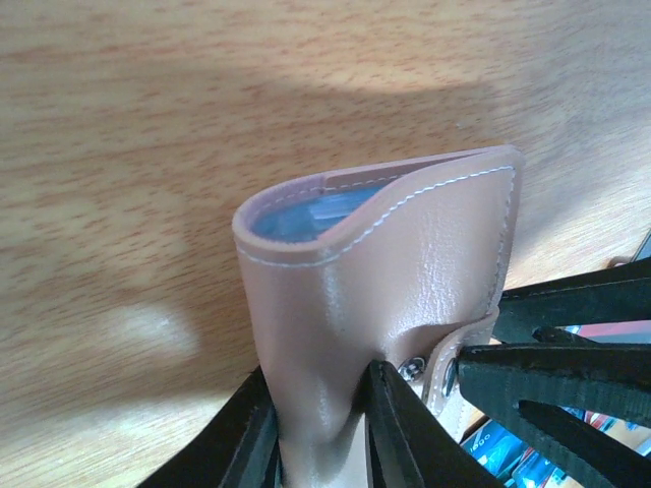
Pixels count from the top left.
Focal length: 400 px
(1) What depth would a depth sensor at the camera report for the holder at 407,254 in centimeters? No need to be exact. Format: JSON
Solution: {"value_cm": 8}
(2) depth check: the surface at 538,163 vs the surface at 349,426, which is farther
Format: JSON
Solution: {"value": "surface at 538,163"}
(3) I want to know how far the surface at 269,446 is from the surface at 334,75. In centimeters, please. No need to be exact. Format: JSON
Solution: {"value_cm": 7}
